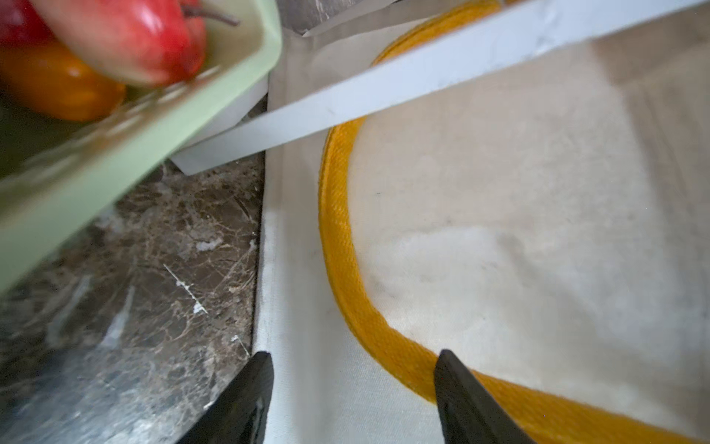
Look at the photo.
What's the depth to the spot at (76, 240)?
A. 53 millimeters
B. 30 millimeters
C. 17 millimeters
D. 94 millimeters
D
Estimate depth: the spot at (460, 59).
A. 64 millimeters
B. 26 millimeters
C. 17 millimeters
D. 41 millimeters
A
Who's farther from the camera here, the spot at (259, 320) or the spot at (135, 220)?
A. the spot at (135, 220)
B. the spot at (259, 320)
B
